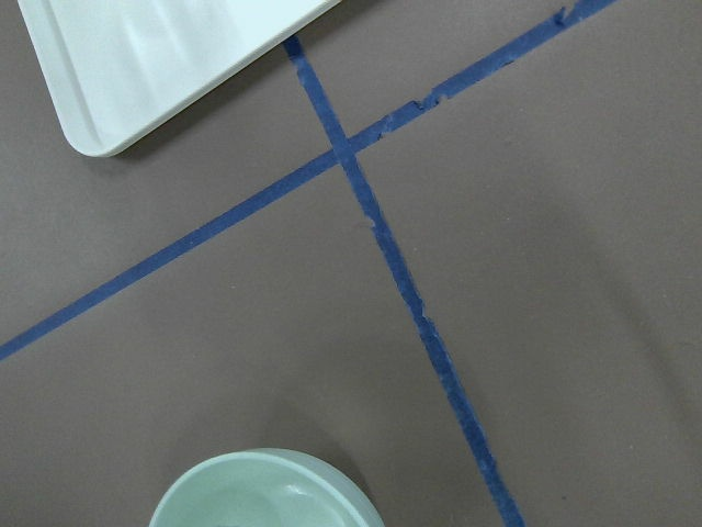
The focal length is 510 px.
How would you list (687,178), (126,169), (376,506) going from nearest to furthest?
1. (687,178)
2. (376,506)
3. (126,169)

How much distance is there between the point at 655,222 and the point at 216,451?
27.5 cm

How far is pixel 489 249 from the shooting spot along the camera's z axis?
0.868 feet

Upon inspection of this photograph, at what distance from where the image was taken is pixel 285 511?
0.949 ft

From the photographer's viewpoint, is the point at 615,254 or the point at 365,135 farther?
the point at 365,135

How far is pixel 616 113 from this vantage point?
247mm

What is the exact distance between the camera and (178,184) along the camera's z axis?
1.076ft

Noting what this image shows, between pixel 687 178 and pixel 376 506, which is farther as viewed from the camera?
pixel 376 506

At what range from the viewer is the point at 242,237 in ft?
1.02

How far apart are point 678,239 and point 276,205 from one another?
21.1 cm

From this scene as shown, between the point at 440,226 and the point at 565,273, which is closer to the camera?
the point at 565,273

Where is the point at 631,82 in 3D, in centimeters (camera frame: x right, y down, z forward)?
(13.5, -8.7, 24.6)

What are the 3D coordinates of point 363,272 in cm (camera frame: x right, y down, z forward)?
(0.6, 0.6, 28.6)

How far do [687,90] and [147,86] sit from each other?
1.022 feet

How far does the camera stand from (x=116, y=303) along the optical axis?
341 millimetres

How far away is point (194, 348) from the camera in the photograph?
321 mm

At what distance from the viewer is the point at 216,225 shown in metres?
0.32

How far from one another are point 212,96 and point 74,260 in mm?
152

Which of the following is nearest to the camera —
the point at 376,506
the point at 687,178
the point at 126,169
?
the point at 687,178

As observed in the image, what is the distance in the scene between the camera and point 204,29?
12.72 inches

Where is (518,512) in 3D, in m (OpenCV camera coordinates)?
(0.084, 0.126, 0.256)

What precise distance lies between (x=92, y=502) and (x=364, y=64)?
1.100 feet

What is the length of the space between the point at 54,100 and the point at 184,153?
0.353ft
